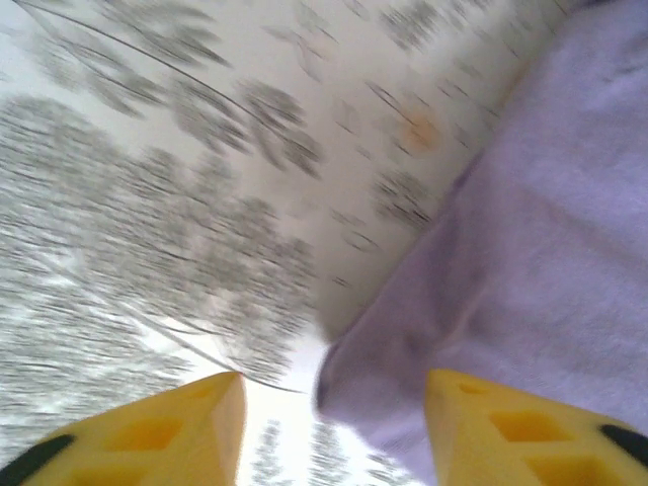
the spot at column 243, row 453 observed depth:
4.8 in.
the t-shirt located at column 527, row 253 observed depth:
4.9 in.
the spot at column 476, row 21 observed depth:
5.0 in.
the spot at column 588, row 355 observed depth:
4.9 in.
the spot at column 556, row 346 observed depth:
4.9 in.
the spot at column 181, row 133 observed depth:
4.5 in.
